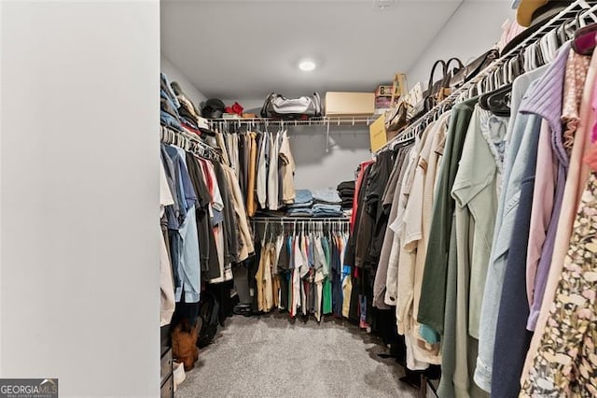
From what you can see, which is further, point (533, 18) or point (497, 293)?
point (533, 18)

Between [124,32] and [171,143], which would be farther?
[171,143]

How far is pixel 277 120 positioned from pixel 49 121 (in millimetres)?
2148

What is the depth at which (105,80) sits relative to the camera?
0.47 meters

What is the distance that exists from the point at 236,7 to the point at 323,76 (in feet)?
3.23

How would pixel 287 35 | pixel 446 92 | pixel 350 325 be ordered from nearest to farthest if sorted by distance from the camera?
pixel 446 92 < pixel 287 35 < pixel 350 325

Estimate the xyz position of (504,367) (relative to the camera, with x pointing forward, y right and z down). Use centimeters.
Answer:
(47, 41, 33)

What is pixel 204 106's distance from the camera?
2.40 metres

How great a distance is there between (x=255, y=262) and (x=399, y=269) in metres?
1.66

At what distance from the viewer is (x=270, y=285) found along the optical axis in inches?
89.2

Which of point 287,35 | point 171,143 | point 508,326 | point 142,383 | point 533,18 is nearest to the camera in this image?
point 508,326

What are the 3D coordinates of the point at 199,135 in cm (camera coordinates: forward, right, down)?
(185, -78, -50)

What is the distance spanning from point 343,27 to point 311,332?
2357mm

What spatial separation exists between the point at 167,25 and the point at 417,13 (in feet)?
5.44

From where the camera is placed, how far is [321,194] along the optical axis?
8.11ft

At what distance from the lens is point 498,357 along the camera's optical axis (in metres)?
0.48

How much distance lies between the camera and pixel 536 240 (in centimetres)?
45

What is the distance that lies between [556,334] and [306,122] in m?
2.35

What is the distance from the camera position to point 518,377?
46 cm

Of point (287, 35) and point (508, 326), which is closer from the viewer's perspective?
point (508, 326)

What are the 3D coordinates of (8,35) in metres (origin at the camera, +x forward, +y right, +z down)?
(0.33, -0.40, -0.23)

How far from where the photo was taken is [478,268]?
65 cm

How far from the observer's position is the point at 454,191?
674mm
